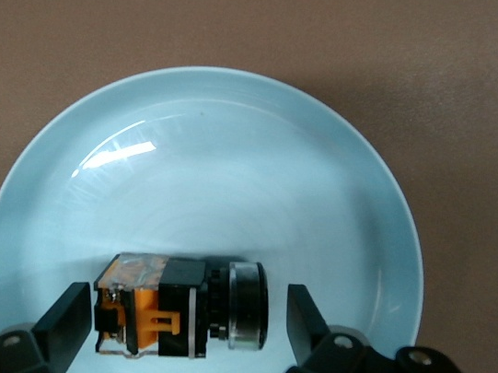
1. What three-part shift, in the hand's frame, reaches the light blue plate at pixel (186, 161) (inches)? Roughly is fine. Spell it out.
Left zero inches; up three inches; back zero inches.
